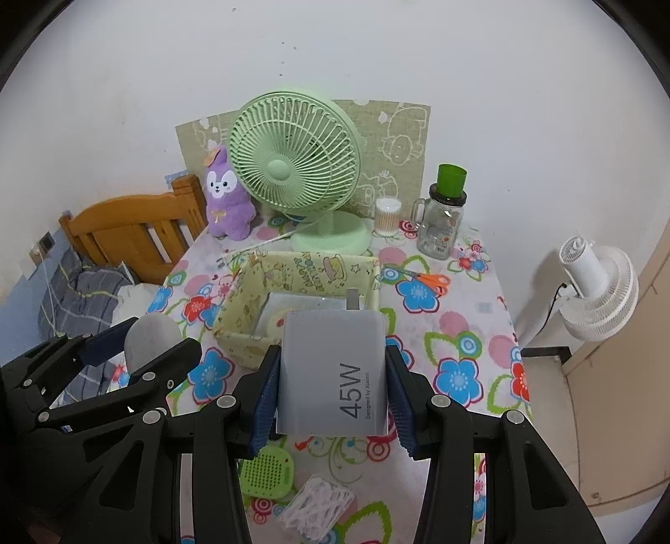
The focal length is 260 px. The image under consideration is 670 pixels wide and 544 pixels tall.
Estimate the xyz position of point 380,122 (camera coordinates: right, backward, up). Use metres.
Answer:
(0.096, -0.442, 0.335)

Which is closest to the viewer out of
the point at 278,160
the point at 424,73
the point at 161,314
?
the point at 161,314

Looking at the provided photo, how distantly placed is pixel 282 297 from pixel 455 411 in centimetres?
38.3

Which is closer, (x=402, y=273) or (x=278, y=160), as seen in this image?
(x=278, y=160)

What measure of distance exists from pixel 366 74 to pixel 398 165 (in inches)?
8.47

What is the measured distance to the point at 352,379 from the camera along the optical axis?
0.099 meters

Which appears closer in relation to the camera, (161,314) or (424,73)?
(161,314)

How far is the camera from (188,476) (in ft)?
0.769

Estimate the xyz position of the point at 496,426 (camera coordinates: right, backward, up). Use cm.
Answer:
(5.3, -6.3, -4.6)

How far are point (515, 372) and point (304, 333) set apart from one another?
37.9 cm

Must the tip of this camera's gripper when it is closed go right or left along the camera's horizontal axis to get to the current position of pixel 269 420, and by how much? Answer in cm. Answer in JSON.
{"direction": "left", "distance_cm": 2.5}

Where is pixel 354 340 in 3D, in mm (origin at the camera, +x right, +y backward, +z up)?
(9, -107, -23)

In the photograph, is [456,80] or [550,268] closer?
[456,80]

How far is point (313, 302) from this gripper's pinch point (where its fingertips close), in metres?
0.294

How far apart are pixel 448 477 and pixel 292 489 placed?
0.286m

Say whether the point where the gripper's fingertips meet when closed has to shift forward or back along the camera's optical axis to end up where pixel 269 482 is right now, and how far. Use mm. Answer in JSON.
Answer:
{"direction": "forward", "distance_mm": 107}

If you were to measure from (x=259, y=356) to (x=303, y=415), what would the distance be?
22.7 cm

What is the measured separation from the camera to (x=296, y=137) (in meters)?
0.285

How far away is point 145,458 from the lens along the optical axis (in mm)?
43

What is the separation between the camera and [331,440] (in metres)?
0.282

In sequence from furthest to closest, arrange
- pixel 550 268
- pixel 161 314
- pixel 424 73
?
pixel 550 268 > pixel 424 73 > pixel 161 314

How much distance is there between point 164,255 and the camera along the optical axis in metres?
0.806

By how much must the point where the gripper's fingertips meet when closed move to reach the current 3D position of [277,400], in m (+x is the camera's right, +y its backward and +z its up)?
(-0.025, 0.030, -0.011)

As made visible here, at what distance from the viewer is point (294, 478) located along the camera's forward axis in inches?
9.73

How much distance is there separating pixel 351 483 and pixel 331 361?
0.808ft

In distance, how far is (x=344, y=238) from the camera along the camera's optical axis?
51.8cm

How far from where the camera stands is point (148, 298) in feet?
1.779
